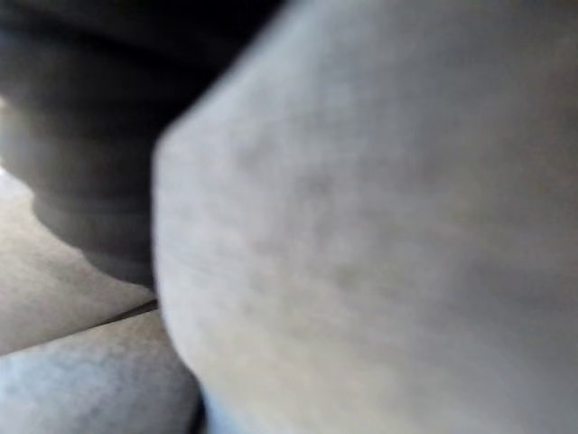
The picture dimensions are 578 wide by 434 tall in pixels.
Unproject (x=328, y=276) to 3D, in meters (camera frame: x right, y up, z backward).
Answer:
(0.012, -0.010, -0.062)

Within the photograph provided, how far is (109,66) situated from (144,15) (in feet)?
0.04

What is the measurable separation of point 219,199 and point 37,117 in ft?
0.15

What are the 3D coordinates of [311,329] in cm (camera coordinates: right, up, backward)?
(0.9, -2.5, -7.1)

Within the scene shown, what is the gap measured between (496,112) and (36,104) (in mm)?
90

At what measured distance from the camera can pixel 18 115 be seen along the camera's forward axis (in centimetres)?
6.7

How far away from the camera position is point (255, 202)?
63mm

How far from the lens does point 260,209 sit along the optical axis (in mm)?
64

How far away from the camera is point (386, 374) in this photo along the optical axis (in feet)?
0.20

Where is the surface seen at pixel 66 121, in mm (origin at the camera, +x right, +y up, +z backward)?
(-45, 23, -61)

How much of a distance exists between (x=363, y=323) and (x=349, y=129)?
0.04 metres

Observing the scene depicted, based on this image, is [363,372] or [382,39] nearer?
[382,39]

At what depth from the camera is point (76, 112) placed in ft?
0.20

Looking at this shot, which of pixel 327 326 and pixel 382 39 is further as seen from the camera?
pixel 327 326

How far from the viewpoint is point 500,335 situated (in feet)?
0.16

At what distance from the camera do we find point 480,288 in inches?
1.99

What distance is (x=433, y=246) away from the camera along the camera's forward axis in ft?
0.18

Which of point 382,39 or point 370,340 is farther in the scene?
point 370,340

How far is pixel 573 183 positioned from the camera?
0.04 meters

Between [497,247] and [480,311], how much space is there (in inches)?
0.46
